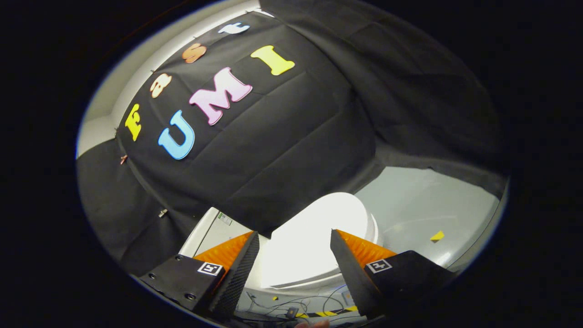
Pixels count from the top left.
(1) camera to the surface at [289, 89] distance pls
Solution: About 76.9 centimetres
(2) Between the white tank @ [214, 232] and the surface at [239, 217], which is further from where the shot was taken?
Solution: The surface at [239, 217]
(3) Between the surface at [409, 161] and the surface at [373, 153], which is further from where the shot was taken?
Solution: The surface at [373, 153]
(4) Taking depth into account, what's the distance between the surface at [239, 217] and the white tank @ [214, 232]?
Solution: About 59.4 centimetres
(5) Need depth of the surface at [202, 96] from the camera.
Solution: About 70.4 centimetres
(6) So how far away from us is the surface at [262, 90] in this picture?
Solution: About 75.0 centimetres
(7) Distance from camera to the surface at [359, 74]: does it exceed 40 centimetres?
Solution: Yes
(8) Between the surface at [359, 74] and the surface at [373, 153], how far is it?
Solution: About 67.3 centimetres
